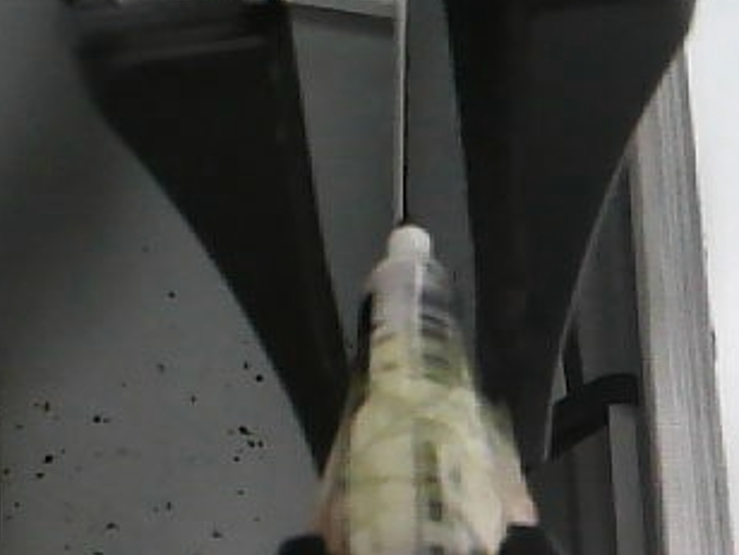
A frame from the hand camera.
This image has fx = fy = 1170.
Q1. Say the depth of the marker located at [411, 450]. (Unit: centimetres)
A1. 12.2 centimetres.

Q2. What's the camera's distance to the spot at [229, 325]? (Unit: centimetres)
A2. 120.0 centimetres.

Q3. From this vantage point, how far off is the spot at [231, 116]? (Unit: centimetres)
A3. 12.8 centimetres.

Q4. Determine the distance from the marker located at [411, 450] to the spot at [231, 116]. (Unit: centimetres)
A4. 4.1 centimetres.

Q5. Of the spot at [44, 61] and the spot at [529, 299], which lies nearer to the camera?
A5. The spot at [529, 299].

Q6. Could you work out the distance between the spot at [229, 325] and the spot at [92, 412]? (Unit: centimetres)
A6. 15.9 centimetres.

